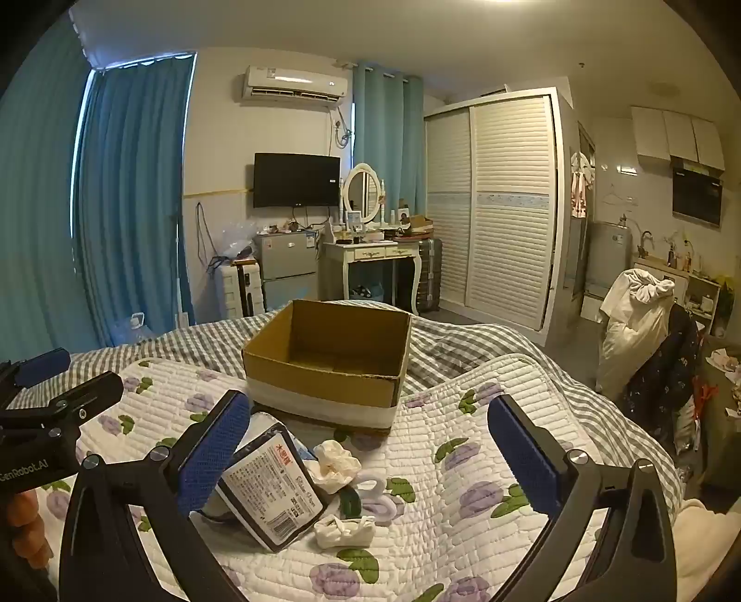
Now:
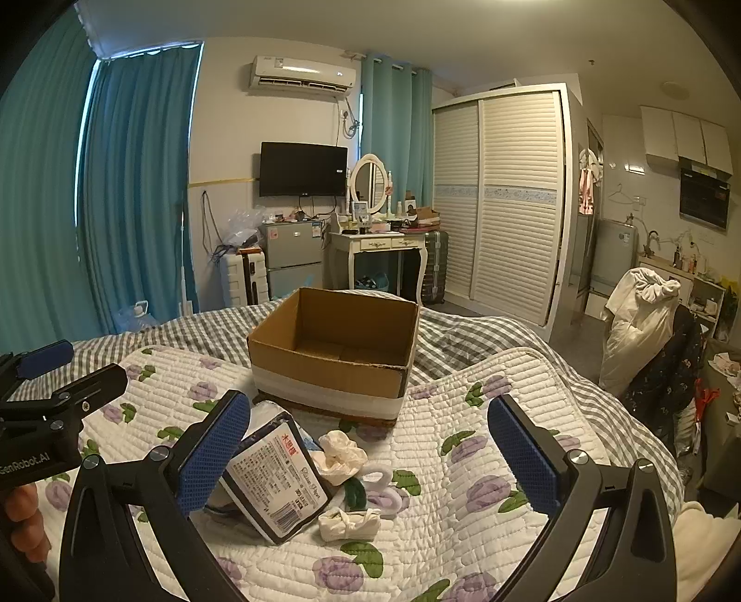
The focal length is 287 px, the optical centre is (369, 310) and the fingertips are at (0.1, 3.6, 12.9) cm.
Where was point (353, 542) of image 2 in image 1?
[348, 549]
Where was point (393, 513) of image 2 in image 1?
[388, 520]
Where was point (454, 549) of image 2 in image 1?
[448, 554]
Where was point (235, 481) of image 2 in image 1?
[232, 490]
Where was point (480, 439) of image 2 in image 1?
[472, 446]
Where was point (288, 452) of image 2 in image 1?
[282, 462]
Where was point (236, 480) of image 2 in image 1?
[232, 489]
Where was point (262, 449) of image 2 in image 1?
[257, 459]
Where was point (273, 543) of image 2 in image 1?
[270, 551]
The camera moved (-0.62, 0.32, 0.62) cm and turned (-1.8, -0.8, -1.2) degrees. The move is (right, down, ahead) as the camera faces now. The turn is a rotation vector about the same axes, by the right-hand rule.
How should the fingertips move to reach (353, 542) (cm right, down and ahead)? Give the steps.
Same point in image 1: (348, 549)
Lens distortion: too large to triangulate
Depth ≈ 20.8 cm
Right of the camera ≈ -1.5 cm
Down from the camera ≈ 22.3 cm
Offset = (right, down, depth) - fingertips = (-1.5, 22.3, 20.8) - (0.1, 3.6, 12.9) = (-1.6, 18.7, 7.9) cm
Between the fingers? no
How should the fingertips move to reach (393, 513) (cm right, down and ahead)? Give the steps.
Same point in image 1: (388, 520)
Lens distortion: too large to triangulate
Depth ≈ 24.5 cm
Right of the camera ≈ 2.6 cm
Down from the camera ≈ 21.4 cm
Offset = (right, down, depth) - fingertips = (2.6, 21.4, 24.5) - (0.1, 3.6, 12.9) = (2.5, 17.8, 11.6) cm
Between the fingers? no
